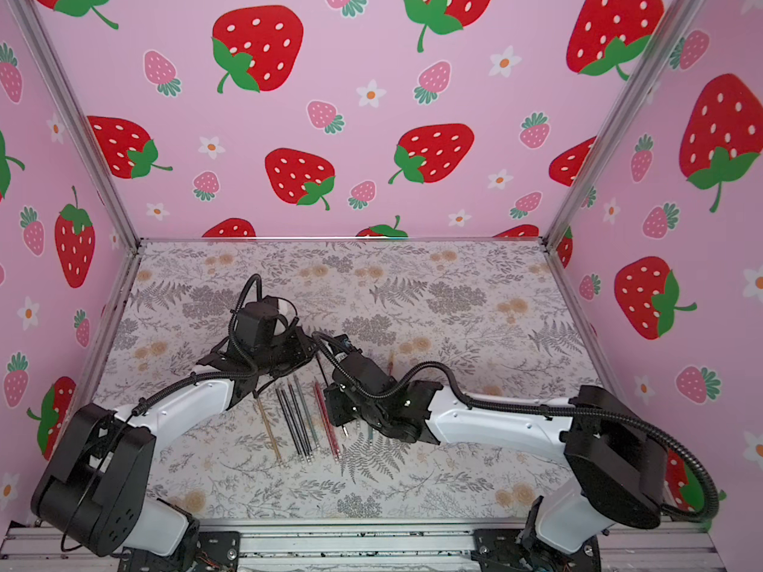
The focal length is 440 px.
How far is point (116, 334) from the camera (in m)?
1.050
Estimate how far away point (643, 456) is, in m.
0.502
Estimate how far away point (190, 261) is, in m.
1.195
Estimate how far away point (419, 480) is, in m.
0.839
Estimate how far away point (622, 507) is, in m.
0.452
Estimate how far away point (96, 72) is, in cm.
91.4
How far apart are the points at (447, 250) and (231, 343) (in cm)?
74.1
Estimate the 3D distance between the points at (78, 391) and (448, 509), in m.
0.826
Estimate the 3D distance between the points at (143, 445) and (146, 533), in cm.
19.4
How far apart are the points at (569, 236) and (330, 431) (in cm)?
85.1
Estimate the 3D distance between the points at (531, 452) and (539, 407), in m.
0.054
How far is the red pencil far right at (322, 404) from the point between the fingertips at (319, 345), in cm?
14.1
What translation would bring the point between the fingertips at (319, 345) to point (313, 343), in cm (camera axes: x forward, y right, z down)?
-0.5, -1.2, -0.3
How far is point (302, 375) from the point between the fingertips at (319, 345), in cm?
13.3
